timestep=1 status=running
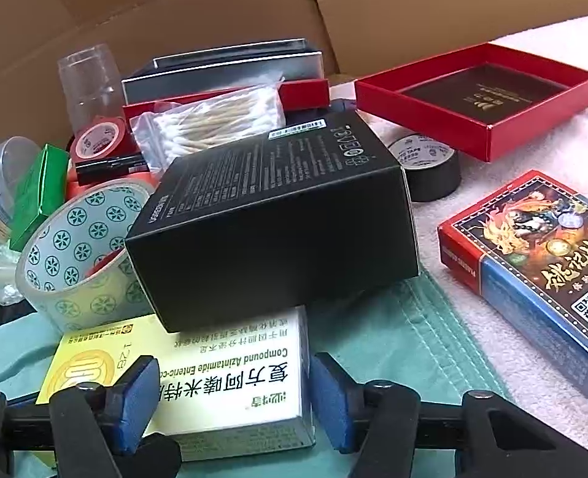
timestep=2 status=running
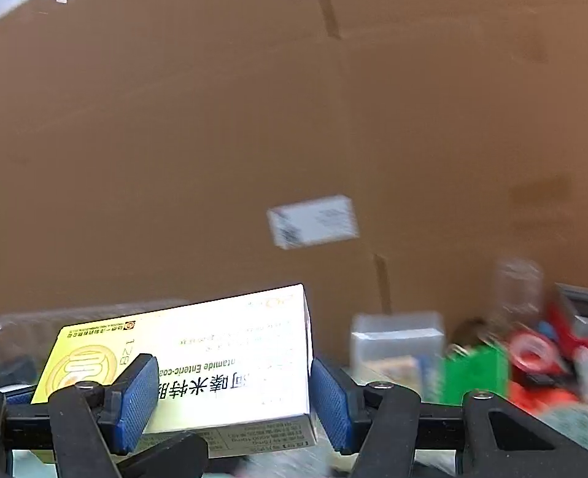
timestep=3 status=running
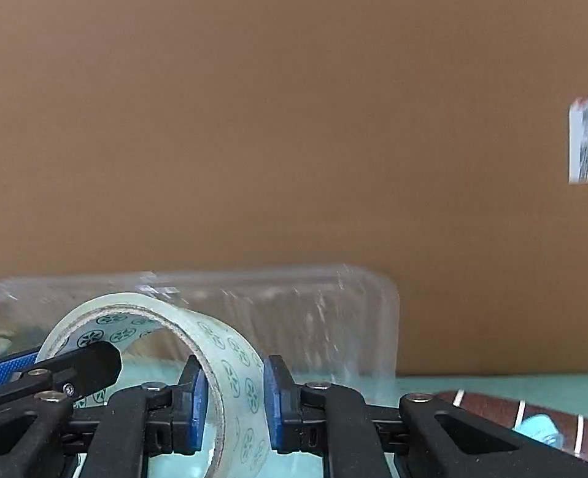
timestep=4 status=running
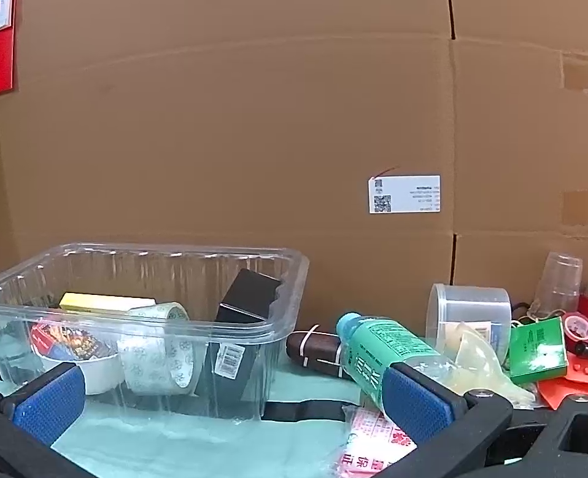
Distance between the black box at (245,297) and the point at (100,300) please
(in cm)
18.9 cm
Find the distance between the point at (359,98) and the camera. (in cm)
47.3 cm
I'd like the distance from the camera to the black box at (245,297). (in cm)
41.2 cm
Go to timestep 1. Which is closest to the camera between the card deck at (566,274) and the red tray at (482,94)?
the card deck
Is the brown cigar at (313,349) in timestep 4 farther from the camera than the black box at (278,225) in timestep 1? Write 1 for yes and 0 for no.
1
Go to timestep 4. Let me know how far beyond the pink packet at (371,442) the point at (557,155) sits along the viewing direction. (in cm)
15.1 cm
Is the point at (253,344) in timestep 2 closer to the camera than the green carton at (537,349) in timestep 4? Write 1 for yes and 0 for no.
1
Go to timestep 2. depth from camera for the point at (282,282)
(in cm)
48.2 cm
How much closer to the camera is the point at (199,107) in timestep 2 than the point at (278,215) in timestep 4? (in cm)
7.8 cm
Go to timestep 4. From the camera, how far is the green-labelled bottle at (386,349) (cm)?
34.8 cm
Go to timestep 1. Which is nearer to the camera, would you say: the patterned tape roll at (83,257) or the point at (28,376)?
the point at (28,376)
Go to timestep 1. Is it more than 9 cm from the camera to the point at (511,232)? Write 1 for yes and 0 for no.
1
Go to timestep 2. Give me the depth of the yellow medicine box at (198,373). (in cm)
14.2 cm
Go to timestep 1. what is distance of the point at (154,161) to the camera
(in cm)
27.0 cm
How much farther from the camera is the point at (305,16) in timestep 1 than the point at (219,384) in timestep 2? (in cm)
23.5 cm
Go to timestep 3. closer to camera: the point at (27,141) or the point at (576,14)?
the point at (576,14)
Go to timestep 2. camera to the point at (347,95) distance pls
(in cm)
41.1 cm
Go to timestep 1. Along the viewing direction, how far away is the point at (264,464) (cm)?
12.8 cm
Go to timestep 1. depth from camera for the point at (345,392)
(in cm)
10.3 cm
